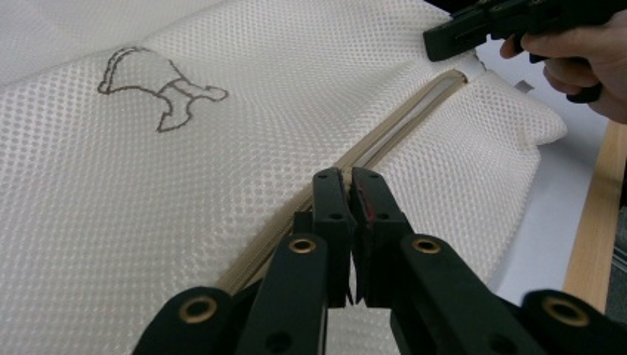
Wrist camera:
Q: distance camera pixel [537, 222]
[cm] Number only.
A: 23.7
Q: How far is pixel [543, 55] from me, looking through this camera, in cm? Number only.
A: 21.9
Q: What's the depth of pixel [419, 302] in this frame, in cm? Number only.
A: 6.4
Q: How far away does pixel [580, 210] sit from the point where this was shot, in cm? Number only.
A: 25.4
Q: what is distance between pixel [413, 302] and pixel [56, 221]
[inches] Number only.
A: 7.7
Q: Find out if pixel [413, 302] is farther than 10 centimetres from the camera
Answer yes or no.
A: No
